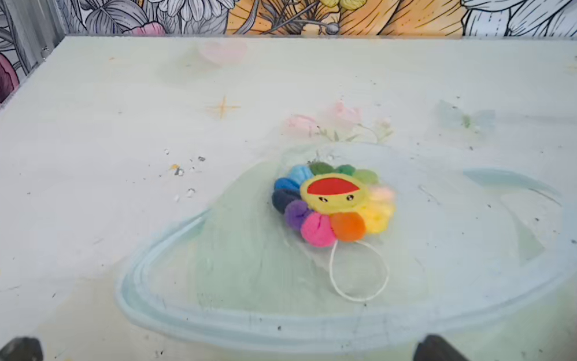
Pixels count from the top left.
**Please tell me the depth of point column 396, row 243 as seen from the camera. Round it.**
10 inches

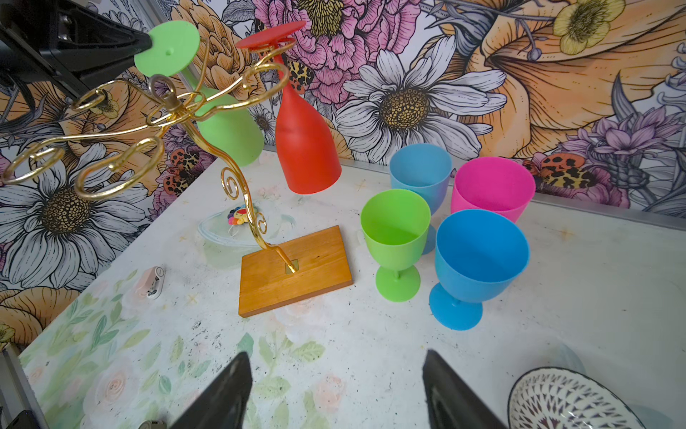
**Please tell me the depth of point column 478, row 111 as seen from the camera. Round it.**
16 inches

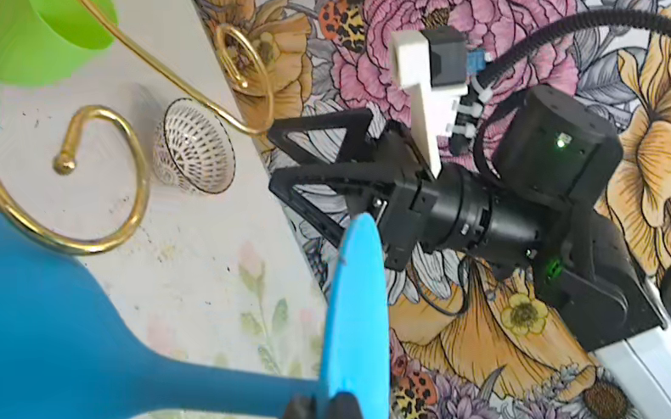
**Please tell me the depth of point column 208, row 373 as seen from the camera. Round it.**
4 inches

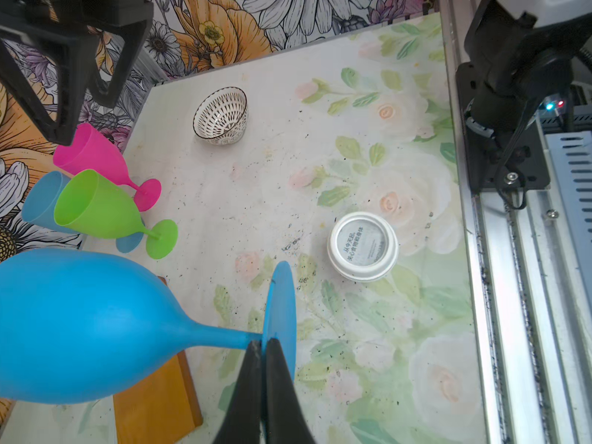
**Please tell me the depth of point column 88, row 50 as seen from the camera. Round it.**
5 inches

